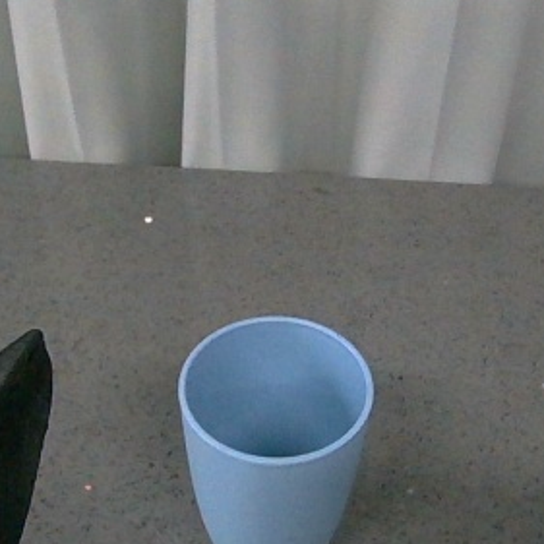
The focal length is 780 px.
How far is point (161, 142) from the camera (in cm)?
69.6
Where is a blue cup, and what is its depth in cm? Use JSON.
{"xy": [275, 392], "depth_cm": 36.9}
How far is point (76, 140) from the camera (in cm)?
65.2
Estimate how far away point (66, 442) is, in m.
0.416
